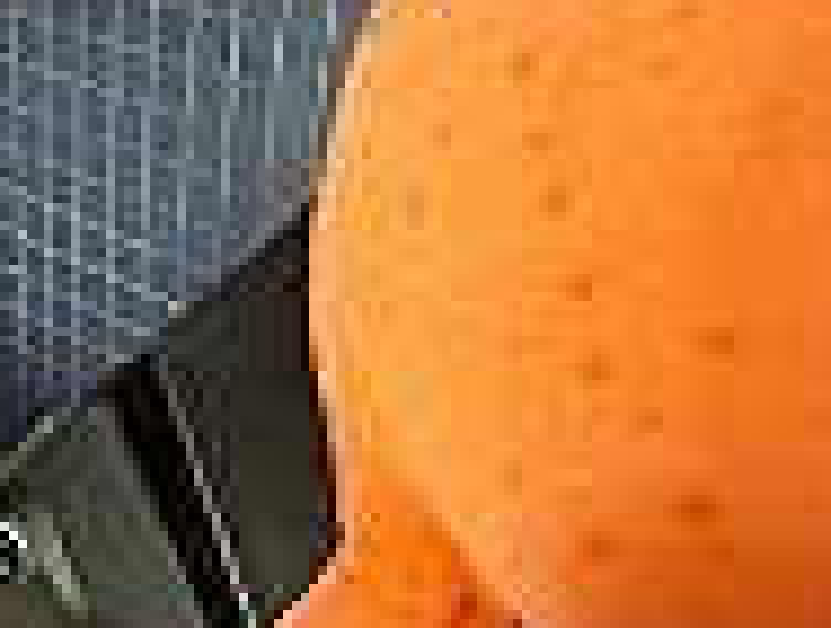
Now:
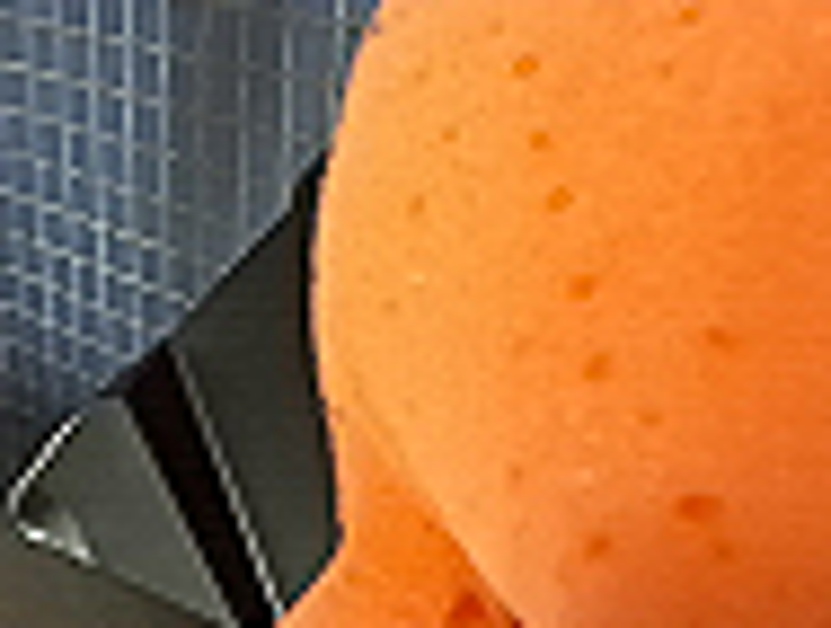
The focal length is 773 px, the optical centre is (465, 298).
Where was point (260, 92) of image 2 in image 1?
[250, 102]
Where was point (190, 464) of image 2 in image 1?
[171, 474]
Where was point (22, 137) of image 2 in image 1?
[4, 128]
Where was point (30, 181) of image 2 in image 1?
[12, 172]
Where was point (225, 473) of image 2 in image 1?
[201, 480]
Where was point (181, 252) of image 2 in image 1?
[162, 252]
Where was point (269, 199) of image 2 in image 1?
[251, 207]
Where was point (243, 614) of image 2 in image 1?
[216, 620]
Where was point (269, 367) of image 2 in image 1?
[251, 383]
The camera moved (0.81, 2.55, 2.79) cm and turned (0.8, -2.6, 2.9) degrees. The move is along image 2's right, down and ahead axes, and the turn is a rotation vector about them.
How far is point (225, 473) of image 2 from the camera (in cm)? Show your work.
Same point in image 1: (201, 480)
Lens distortion: small
With the camera's turn undone = (201, 480) rotated by (-0.8, 2.6, -2.9) degrees = (248, 501)
Disparity in y = 501 - 473 = 28 px
Pixels from centre = 501 - 298 = 203 px
Depth = (focal length * move down - pixels from centre * move ahead) / disparity = (773 * 2.55 - 203 * 2.79) / 28 = (1971.15 - 566.37) / 28 = 1404.78 / 28 = 50.2 cm
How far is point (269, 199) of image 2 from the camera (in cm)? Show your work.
Same point in image 1: (251, 207)
Lens distortion: small
With the camera's turn undone = (251, 207) rotated by (-0.8, 2.6, -2.9) degrees = (285, 229)
Disparity in y = 229 - 199 = 30 px
Pixels from centre = 229 - 298 = -69 px
Depth = (focal length * move down - pixels from centre * move ahead) / disparity = (773 * 2.55 - (-69) * 2.79) / 30 = (1971.15 - (-192.51)) / 30 = 2163.66 / 30 = 72.1 cm
